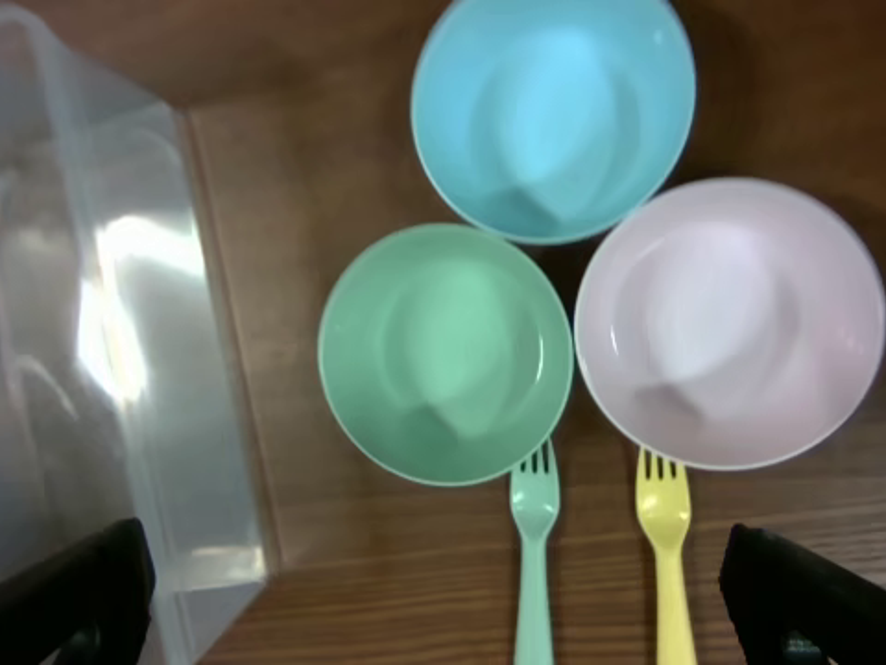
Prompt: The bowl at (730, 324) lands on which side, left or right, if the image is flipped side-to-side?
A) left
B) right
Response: A)

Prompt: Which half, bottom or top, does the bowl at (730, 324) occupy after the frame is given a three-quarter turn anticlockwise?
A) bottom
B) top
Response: A)

